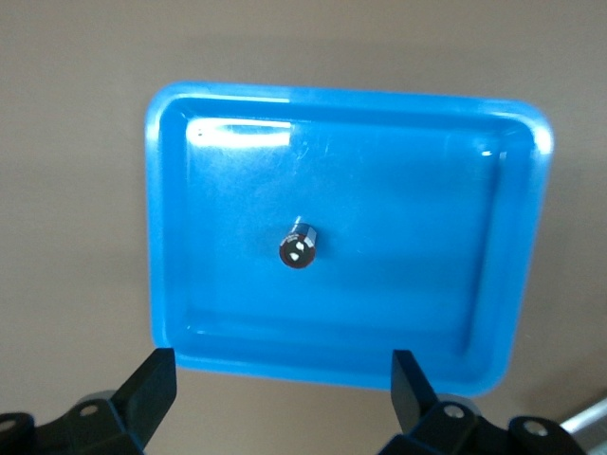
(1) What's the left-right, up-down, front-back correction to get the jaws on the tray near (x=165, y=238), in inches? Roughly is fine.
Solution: Left by 5 inches, up by 2 inches, forward by 7 inches
